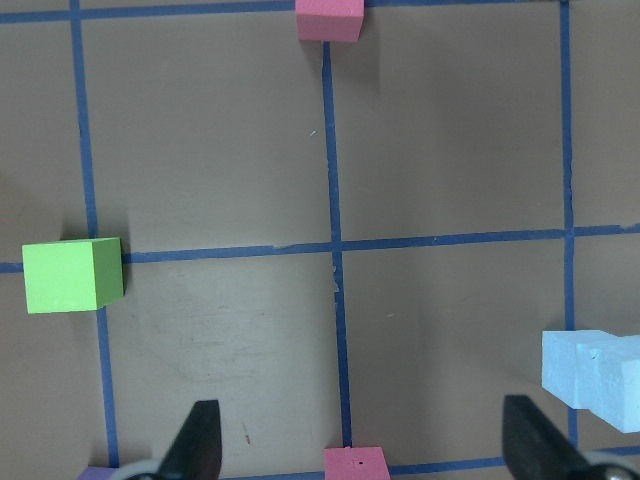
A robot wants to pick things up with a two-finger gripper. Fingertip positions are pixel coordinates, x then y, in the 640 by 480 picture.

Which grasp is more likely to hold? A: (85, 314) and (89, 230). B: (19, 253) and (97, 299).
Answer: A

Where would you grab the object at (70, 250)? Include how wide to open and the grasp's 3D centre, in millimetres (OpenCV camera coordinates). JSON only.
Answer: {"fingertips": [[72, 228], [79, 316]], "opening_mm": 82, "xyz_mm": [-229, 29, 432]}

